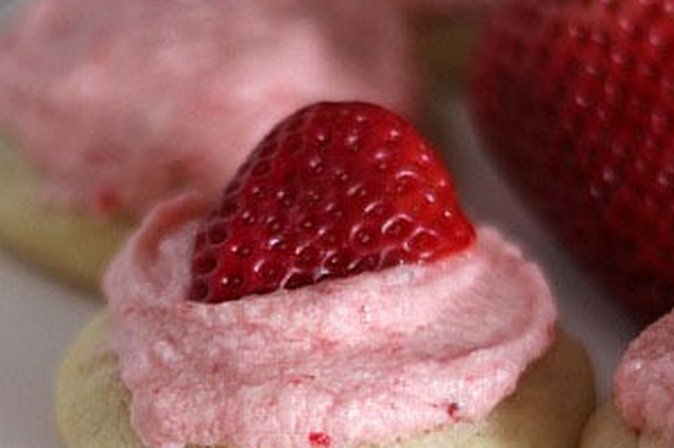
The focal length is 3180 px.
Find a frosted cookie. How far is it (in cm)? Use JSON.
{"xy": [326, 351], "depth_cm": 31.3}
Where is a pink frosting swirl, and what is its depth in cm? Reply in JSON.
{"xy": [317, 345], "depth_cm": 31.4}
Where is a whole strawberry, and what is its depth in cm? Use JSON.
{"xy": [659, 84], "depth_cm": 33.4}
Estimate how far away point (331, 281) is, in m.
0.316
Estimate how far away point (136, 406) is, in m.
0.318
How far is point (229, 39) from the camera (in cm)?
36.7
